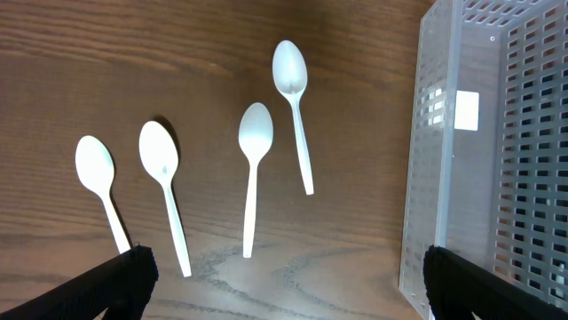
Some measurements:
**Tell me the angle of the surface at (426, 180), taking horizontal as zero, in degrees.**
83°

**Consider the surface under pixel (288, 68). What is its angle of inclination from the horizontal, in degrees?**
11°

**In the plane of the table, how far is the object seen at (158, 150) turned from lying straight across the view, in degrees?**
79°

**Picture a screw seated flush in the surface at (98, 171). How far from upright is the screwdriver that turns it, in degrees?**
6°

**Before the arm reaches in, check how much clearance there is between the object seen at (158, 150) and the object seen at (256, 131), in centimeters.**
5.8 cm

